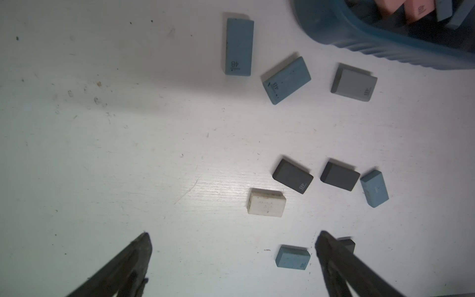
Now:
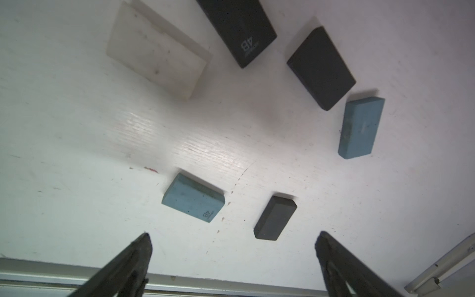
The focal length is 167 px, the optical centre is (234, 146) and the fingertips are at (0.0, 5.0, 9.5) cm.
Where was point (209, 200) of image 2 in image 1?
[301, 257]
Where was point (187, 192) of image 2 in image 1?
[289, 257]
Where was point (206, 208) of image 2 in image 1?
[301, 262]
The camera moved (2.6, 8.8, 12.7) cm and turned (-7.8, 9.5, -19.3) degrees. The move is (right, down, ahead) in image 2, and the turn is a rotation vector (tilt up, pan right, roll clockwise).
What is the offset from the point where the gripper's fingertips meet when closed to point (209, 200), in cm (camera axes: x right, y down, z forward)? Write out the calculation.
In image 1: (301, 257)
Lens distortion: small, but non-square pixels can throw off triangulation
Depth by eye ≈ 13.4 cm
Right of the camera ≈ -2.0 cm
Down from the camera ≈ 4.1 cm
From the fingertips = (right, down, depth) − fingertips = (-2.0, 4.1, 13.4) − (0.0, 5.0, 9.5) = (-2.0, -0.9, 3.9) cm
Between the fingers? no
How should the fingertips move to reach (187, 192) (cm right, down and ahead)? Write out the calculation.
In image 1: (289, 257)
Lens distortion: small, but non-square pixels can throw off triangulation
Depth by eye ≈ 12.7 cm
Right of the camera ≈ -3.6 cm
Down from the camera ≈ 3.3 cm
From the fingertips = (right, down, depth) − fingertips = (-3.6, 3.3, 12.7) − (0.0, 5.0, 9.5) = (-3.6, -1.7, 3.2) cm
Between the fingers? no
